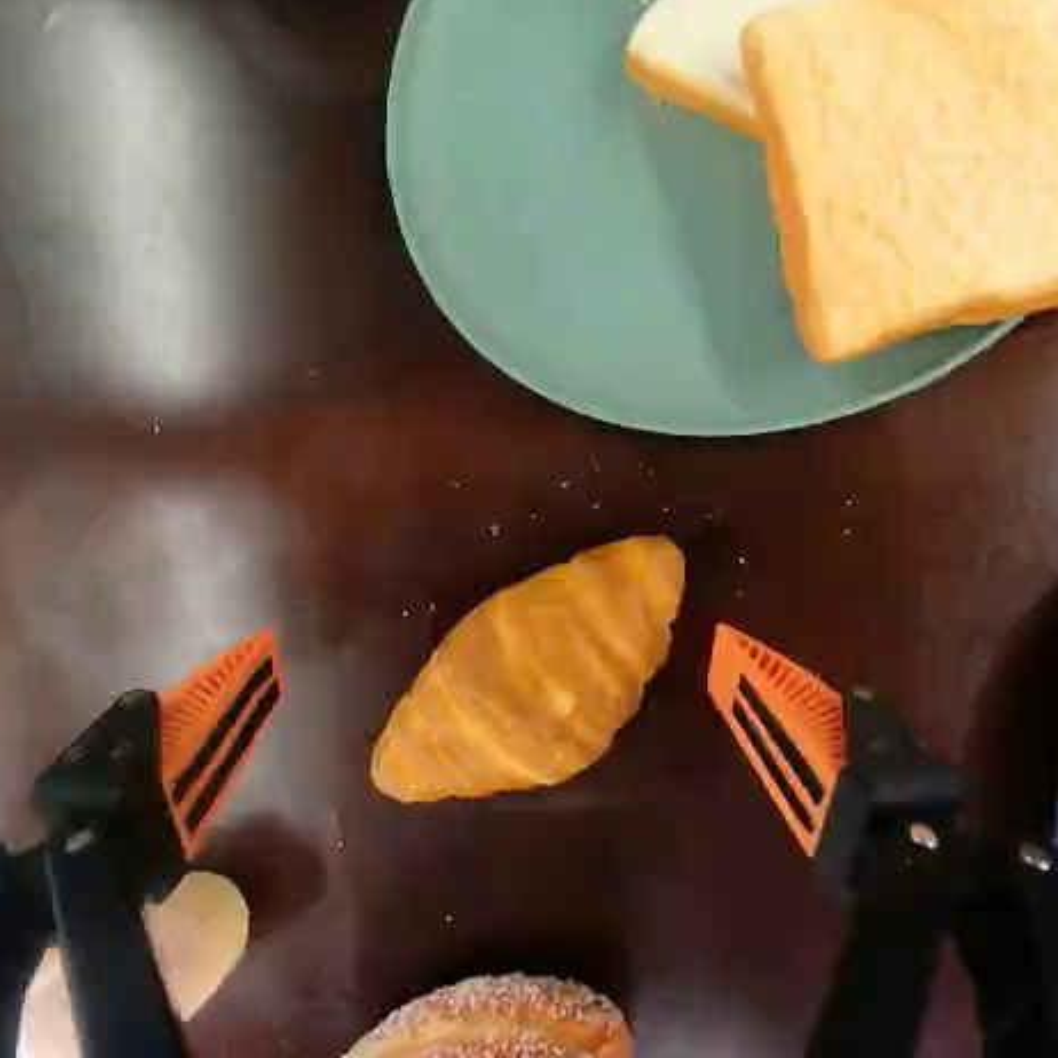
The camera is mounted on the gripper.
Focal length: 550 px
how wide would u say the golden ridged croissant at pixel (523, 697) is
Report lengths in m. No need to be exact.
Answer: 0.06 m
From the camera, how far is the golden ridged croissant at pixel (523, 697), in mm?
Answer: 179 mm
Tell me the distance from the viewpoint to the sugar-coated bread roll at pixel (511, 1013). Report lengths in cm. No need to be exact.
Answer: 20 cm
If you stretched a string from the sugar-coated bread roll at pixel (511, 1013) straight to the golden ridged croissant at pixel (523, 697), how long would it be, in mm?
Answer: 122 mm
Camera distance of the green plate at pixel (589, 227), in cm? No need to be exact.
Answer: 21 cm
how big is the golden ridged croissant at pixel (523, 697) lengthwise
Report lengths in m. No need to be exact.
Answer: 0.12 m
